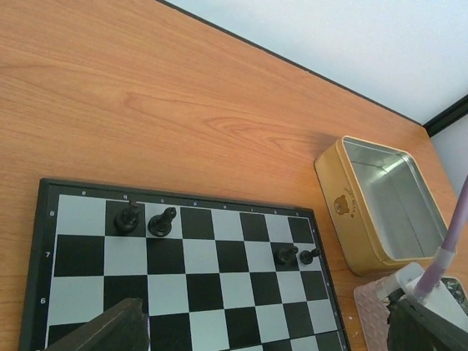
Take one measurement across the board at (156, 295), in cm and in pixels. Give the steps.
Real span ≈ 27.9 cm
Edges: (27, 280), (340, 318)
Span in pixels = √((340 − 27)² + (318 − 280)²) = 315 px
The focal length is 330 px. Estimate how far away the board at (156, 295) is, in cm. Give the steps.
Distance = focal length × real span / span in pixels = 330 × 27.9 / 315 = 29.2 cm
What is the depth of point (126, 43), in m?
0.382
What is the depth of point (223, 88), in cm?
44.3
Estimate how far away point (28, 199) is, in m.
0.249
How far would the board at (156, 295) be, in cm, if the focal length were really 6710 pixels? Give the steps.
Distance = focal length × real span / span in pixels = 6710 × 27.9 / 315 = 594.3 cm
